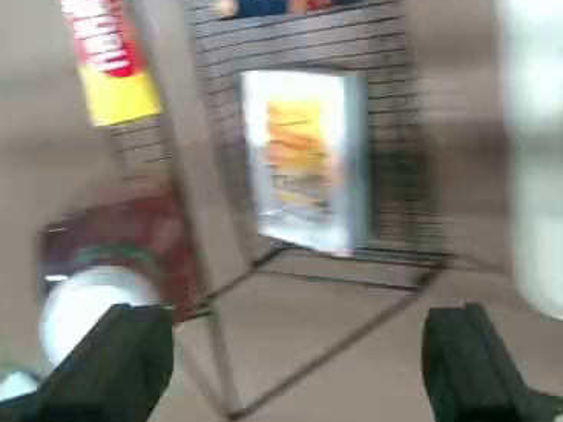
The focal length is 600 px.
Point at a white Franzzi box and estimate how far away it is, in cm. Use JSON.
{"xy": [302, 114], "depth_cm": 49.9}
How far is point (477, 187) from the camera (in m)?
0.479
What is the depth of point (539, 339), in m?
0.484
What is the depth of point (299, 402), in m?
0.685
